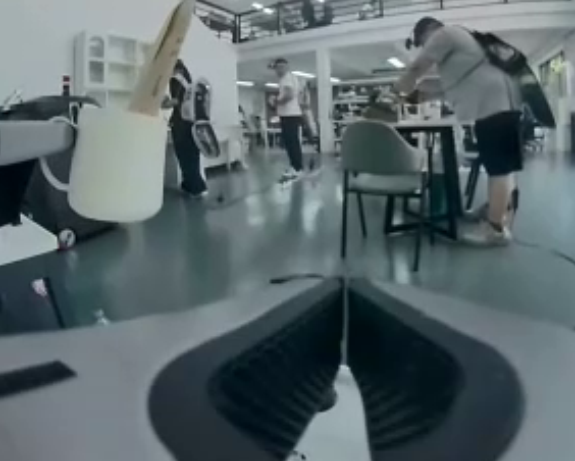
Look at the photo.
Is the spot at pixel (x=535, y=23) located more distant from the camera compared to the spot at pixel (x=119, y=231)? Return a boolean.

true

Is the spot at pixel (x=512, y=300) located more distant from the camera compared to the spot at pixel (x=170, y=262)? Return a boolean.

false

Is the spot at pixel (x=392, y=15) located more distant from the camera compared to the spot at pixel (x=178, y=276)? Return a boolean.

true

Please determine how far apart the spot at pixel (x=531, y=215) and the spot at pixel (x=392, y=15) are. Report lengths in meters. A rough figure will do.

5.0 m

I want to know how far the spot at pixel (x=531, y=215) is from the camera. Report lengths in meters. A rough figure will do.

2.0 m

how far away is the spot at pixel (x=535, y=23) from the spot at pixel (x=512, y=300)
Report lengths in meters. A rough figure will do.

5.6 m

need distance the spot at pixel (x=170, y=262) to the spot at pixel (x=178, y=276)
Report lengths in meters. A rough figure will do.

0.2 m

